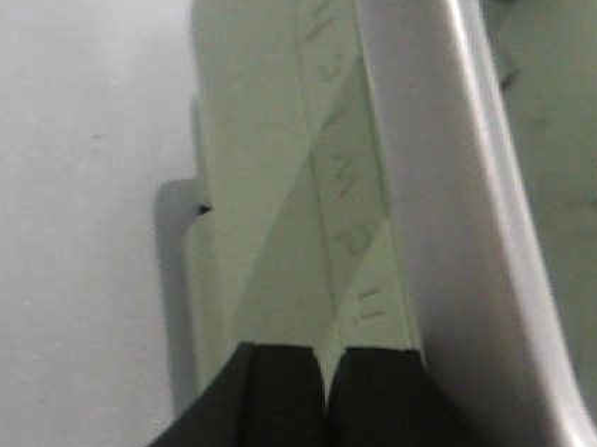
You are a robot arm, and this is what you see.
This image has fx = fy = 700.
Of point x=148, y=29 and point x=237, y=118, nearest the camera position is point x=237, y=118.
Between point x=277, y=128 and point x=32, y=389, the one closer to the camera is point x=277, y=128.
Point x=478, y=73 sits 10.0cm from the camera.
The distance from point x=237, y=118 to point x=32, y=389 is 15.2cm.
